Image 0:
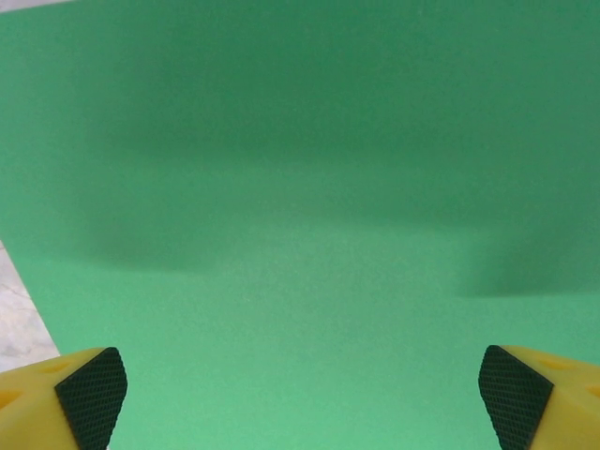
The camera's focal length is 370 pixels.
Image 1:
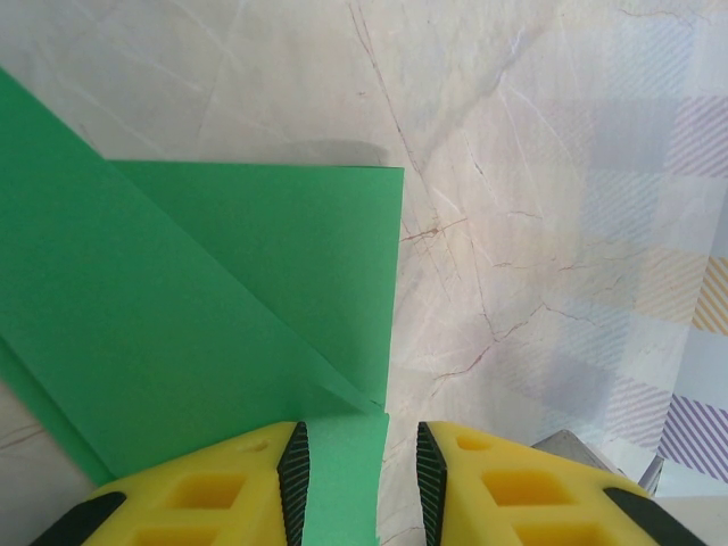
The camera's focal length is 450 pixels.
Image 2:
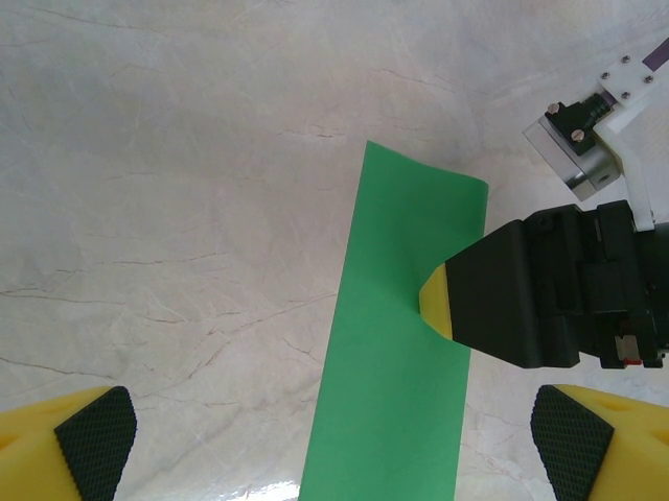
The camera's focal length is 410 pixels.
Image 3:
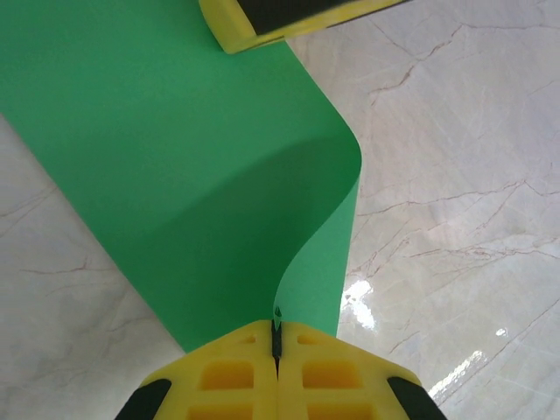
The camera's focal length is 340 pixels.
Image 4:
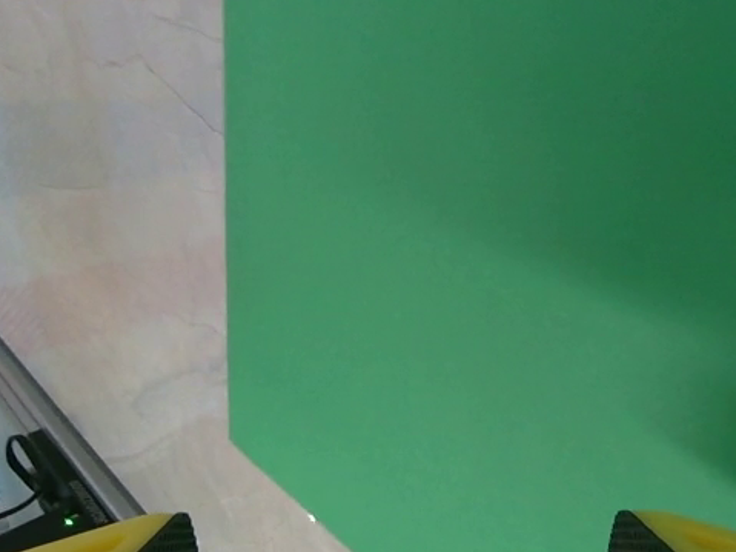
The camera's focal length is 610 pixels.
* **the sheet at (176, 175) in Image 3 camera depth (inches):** 4.6
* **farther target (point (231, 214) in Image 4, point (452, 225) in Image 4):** point (231, 214) in Image 4
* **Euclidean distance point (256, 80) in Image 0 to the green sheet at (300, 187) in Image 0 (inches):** 1.1
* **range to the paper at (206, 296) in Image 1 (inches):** 2.8
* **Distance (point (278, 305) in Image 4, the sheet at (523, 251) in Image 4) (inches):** 3.4
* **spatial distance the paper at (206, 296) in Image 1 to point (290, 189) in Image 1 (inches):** 0.9
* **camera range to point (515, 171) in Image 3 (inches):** 7.0
